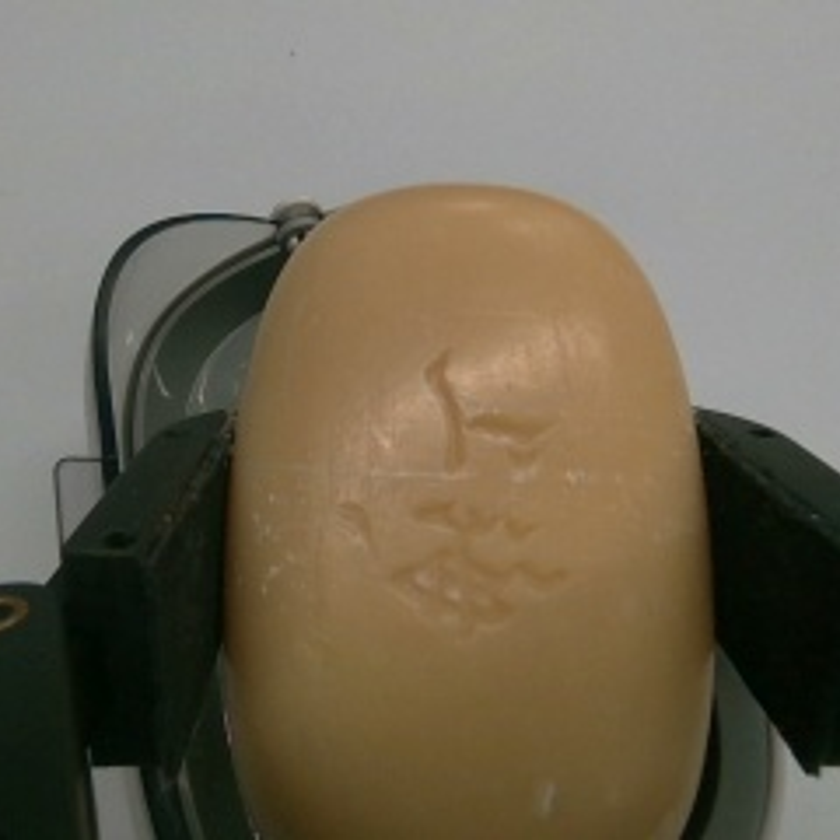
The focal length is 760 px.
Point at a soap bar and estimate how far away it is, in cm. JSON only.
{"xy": [467, 600], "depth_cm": 7.6}
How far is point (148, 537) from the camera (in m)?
0.070
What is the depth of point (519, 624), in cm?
7.5
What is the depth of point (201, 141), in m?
0.219
